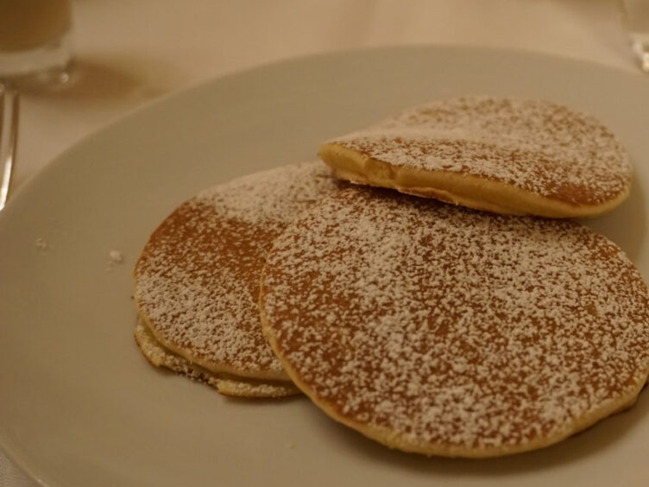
The scene depth at the stack of pancakes is 0.317 meters.
Relative to the pancake at 454,322, the surface at 480,120 is further back by 0.079 meters.
The surface at 154,340 sits 0.322 meters from the camera.
The surface at 472,167 has a depth from the camera of 0.331 meters.
The stack of pancakes at 417,281 lies at a distance from the pancake at 454,322 of about 0.018 meters.
Measured from the camera, the surface at 311,382 is 0.294 meters away.
